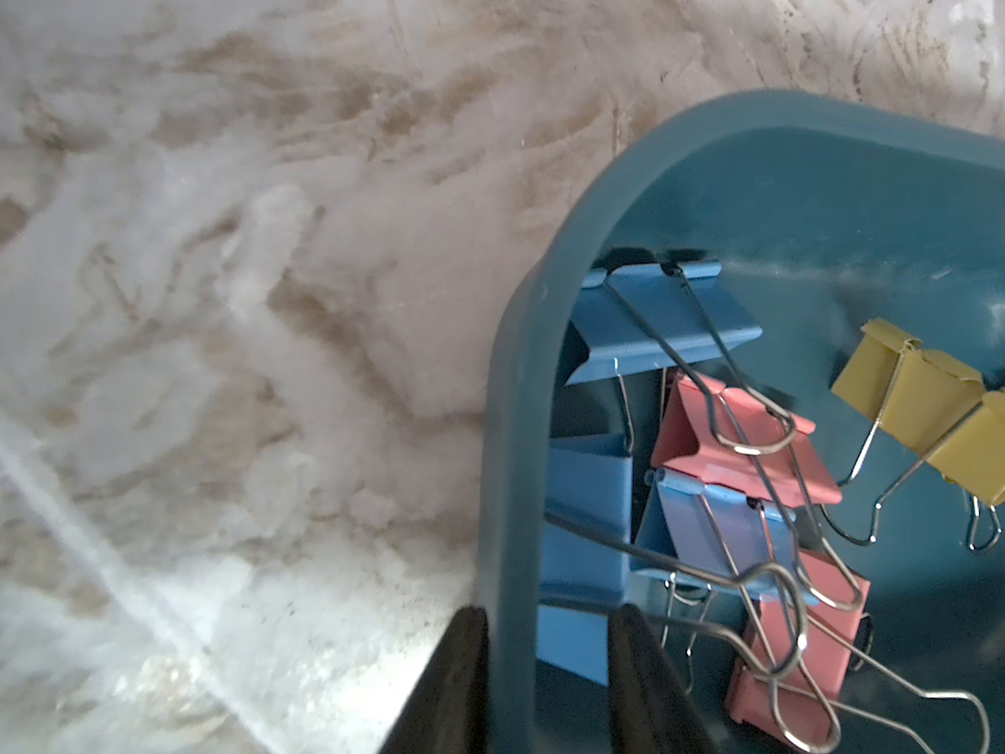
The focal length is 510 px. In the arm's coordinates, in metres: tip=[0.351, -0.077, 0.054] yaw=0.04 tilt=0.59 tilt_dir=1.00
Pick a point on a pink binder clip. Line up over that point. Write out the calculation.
Pink binder clip: at (688, 451)
Going straight down, the gripper lands at: (493, 540)
Error right in the picture ~ 0.044 m
Error up in the picture ~ 0.023 m
Picture right, in the arm's axes = (cos(yaw), sin(yaw)) = (cos(0.04), sin(0.04)) = (0.999, 0.040)
Picture up, in the arm's axes = (-sin(yaw), cos(yaw)) = (-0.040, 0.999)
Move = error right * picture right + error up * picture up = 0.044 * (0.999, 0.040) + 0.023 * (-0.040, 0.999) = (0.043, 0.025) m
New position = tip + move = (0.351, -0.077) + (0.043, 0.025) = (0.394, -0.052) m
Distance to move = sqrt(0.043**2 + 0.025**2) = 0.050 m
Already lined up (within 0.02 m)? 0.050 >= 0.02, so no
